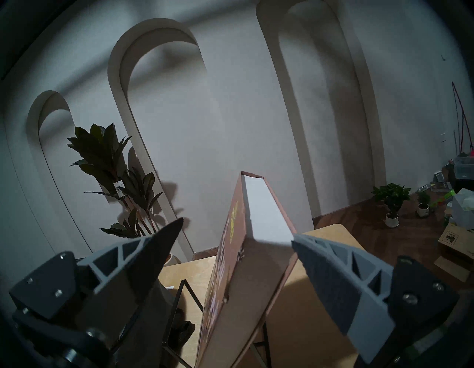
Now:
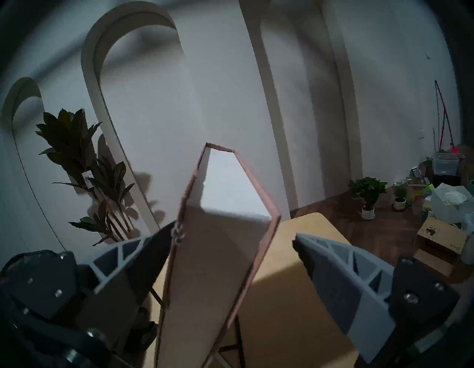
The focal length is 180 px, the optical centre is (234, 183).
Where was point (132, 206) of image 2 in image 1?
[159, 214]
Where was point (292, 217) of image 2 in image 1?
[315, 226]
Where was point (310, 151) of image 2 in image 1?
[332, 158]
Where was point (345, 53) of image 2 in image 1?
[364, 59]
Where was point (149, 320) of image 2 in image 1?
[185, 320]
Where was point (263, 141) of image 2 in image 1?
[285, 150]
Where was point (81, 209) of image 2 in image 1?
[111, 216]
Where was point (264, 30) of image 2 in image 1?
[282, 41]
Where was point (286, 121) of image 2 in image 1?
[307, 129]
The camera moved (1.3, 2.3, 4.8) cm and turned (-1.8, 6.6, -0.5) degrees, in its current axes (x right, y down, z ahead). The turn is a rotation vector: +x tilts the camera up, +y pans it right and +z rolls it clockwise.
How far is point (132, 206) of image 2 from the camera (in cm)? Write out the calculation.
In image 1: (159, 214)
Lens distortion: small
Without the rotation = (159, 214) rotated by (1.8, -6.6, 0.5) degrees = (134, 209)
Shift in y = 209 - 206 = 3 px, too small to triangulate
Estimated depth ~ 150.8 cm
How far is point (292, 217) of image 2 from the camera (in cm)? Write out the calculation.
In image 1: (315, 226)
Lens distortion: small
Without the rotation = (315, 226) rotated by (1.8, -6.6, 0.5) degrees = (290, 219)
Shift in x = 290 - 292 = -2 px, too small to triangulate
Estimated depth ~ 175.2 cm
